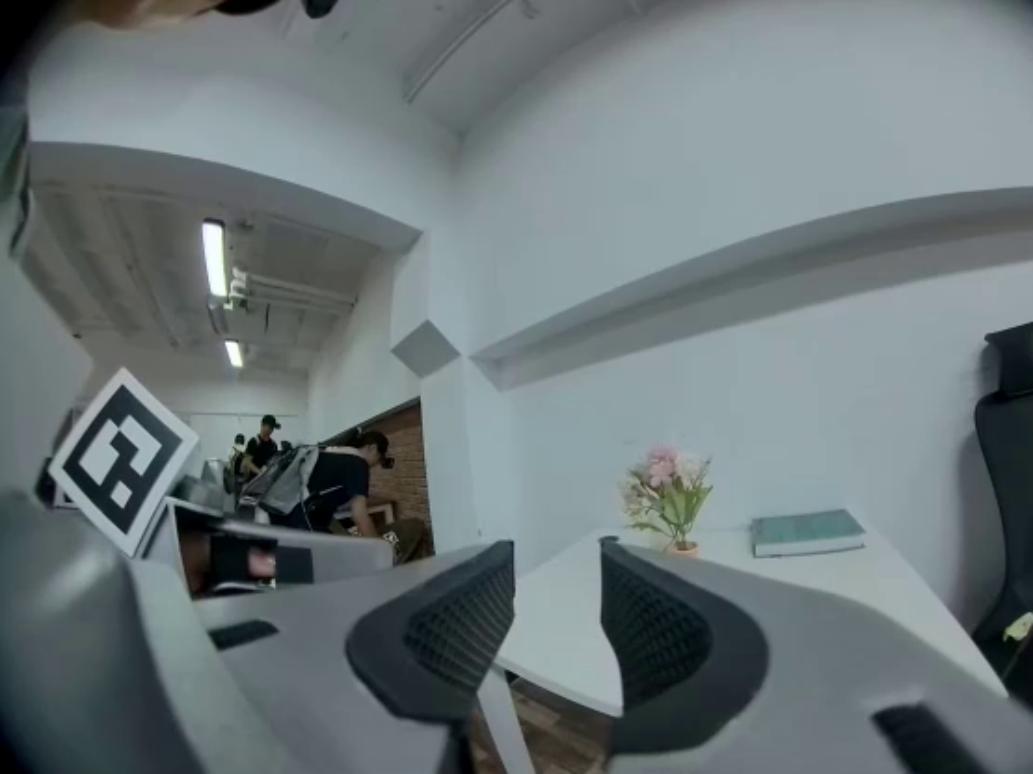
(1) Is the flowers at (667, 488) small enough across to fit a 9.2 cm opening? (Y/N)
Solution: N
(2) Depth reading at the flowers at (667, 488)? Round it.
Solution: 42 cm
